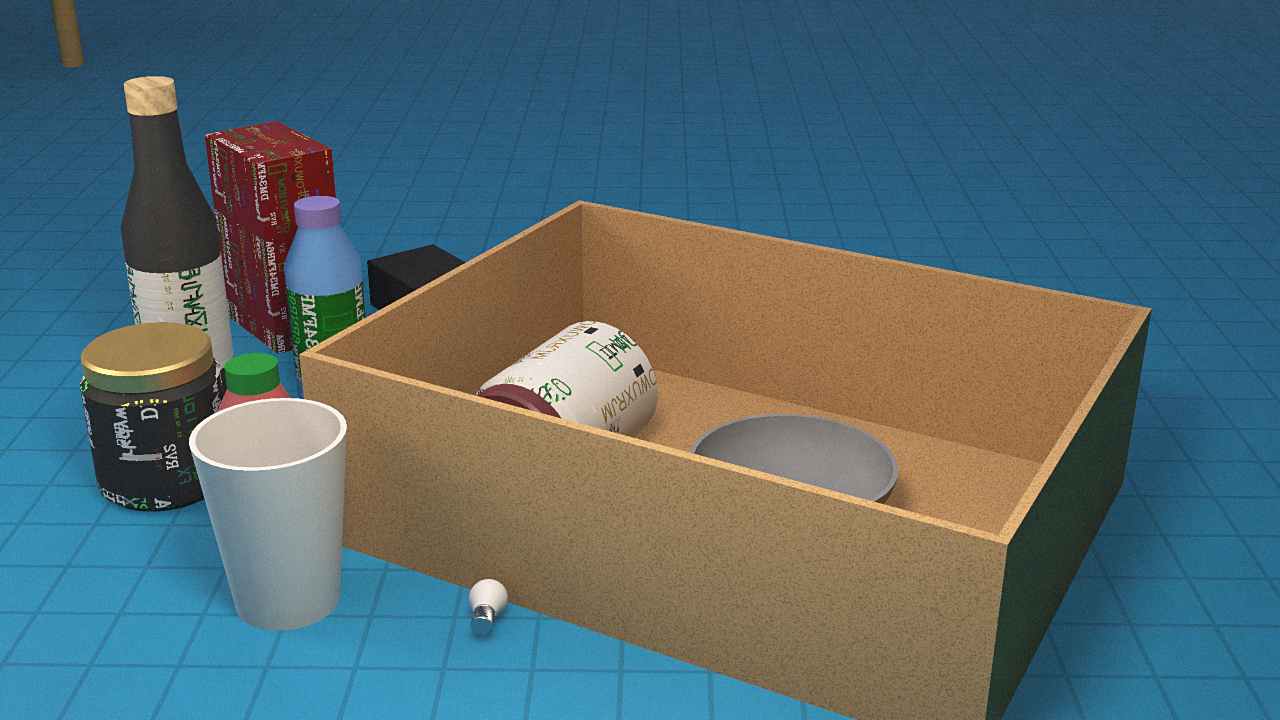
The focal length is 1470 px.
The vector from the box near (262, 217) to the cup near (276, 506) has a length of 367 millimetres.
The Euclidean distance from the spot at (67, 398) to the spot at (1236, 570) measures 773 millimetres.
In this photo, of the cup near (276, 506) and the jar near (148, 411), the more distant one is the jar.
